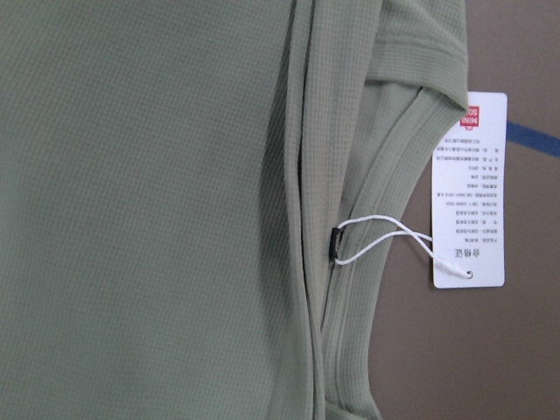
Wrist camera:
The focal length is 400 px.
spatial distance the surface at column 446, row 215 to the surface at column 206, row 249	122 millimetres
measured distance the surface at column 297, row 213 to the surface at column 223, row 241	36 millimetres
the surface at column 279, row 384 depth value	192 millimetres
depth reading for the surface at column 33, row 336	176 millimetres
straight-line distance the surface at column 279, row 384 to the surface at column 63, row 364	97 millimetres
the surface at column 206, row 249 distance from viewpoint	186 millimetres
